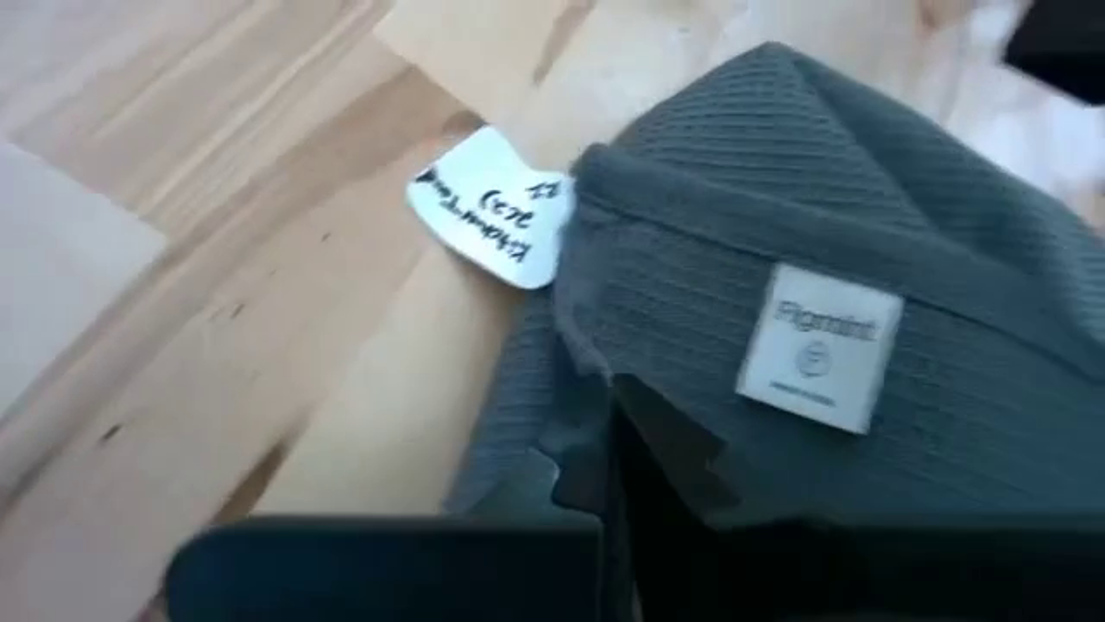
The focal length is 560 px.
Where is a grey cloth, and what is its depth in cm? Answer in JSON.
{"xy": [781, 166], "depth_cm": 16.0}
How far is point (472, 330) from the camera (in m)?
0.135
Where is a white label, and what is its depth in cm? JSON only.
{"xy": [492, 204], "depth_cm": 14.3}
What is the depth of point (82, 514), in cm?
9.6
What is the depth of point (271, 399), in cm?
11.3
